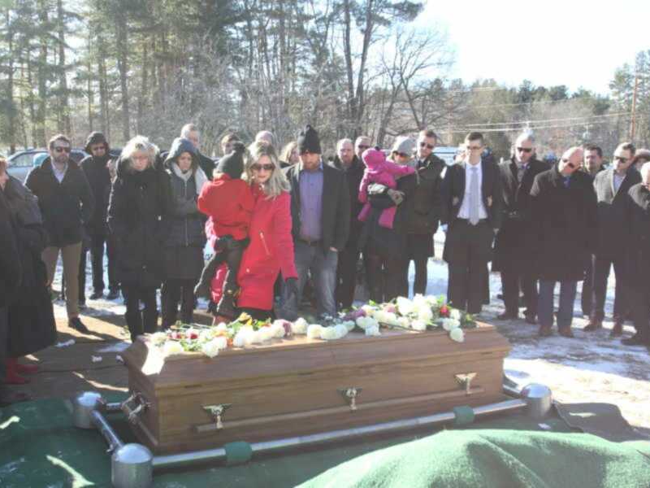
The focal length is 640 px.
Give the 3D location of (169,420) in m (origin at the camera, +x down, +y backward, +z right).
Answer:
(0.83, -3.00, -0.73)

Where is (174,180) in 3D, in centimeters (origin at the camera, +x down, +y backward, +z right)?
(-55, -554, -131)

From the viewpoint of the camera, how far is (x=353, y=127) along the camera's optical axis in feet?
95.6

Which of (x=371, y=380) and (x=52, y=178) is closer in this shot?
(x=371, y=380)

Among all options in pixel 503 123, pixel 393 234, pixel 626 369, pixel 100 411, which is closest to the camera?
pixel 100 411

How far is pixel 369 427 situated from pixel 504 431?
6.52 ft

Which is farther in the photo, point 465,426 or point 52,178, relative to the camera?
point 52,178

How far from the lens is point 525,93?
208 ft

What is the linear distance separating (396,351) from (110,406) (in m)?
1.63

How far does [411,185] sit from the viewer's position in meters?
6.34

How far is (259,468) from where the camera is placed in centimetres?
304

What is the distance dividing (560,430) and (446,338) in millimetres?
851

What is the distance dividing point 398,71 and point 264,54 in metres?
10.1

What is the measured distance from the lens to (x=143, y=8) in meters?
30.2

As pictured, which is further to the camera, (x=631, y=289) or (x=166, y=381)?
(x=631, y=289)

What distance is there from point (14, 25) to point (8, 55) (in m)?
1.46

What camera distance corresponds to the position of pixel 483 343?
3.76 m

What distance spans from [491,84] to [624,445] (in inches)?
2646

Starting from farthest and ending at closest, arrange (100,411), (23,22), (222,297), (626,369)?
(23,22) > (626,369) > (222,297) > (100,411)

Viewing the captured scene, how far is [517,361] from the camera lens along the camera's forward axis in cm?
539

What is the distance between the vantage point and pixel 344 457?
3196 millimetres

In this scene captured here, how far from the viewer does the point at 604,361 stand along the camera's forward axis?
216 inches

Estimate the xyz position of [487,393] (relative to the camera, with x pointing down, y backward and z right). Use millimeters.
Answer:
(885, -3831, 962)
